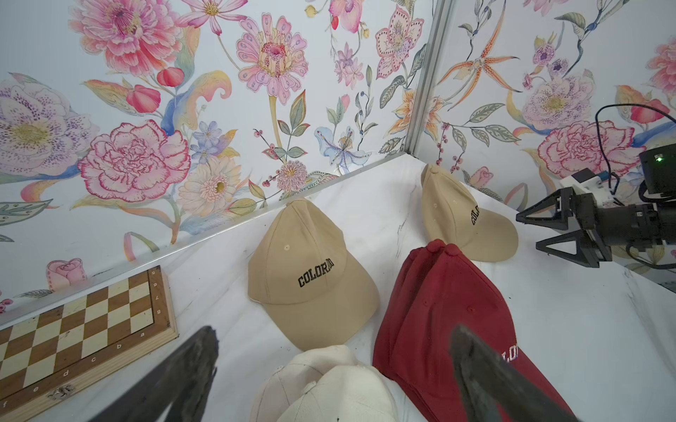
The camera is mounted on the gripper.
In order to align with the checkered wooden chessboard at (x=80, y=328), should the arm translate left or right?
For the checkered wooden chessboard at (x=80, y=328), it's left.
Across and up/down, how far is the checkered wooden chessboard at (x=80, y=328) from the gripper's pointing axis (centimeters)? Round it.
Shift 34 centimeters left and 19 centimeters down.
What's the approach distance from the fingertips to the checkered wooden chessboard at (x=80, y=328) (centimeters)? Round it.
That'd be 15 centimeters.
